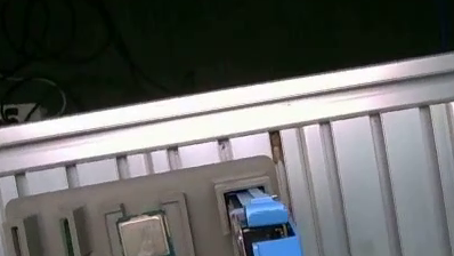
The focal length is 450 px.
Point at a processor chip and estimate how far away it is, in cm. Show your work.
Location: (143, 233)
Edges: (121, 243), (167, 235)
Apparent span = sqrt((167 - 121)**2 + (243 - 235)**2) = 47 px
Actual span ~ 3.4 cm
Distance from the camera = focal length * actual span / apparent span = 450 * 3.4 / 47 = 32.6 cm
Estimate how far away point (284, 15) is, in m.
1.17
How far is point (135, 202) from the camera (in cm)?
33.7
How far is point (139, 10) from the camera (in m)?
1.16
